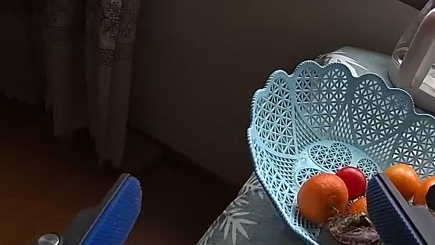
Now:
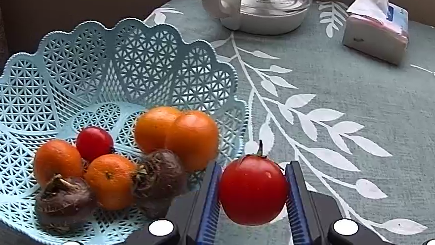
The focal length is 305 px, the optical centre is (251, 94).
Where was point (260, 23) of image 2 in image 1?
[428, 100]
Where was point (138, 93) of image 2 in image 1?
[364, 141]
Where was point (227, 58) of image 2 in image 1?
hidden
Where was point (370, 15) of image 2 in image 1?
out of view
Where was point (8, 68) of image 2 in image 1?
[270, 82]
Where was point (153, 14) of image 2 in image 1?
[337, 60]
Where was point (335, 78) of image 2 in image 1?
out of view
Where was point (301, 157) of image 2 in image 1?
out of view
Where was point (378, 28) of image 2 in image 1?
out of view
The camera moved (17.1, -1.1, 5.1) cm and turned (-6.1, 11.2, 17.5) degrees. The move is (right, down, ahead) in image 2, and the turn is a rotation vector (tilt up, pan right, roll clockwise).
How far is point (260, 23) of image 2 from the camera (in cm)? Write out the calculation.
Same point in image 1: (428, 100)
Lens distortion: too large to triangulate
Estimated depth ≈ 41.9 cm
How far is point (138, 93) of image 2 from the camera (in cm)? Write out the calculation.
Same point in image 1: (364, 141)
Lens distortion: too large to triangulate
Estimated depth ≈ 27.6 cm
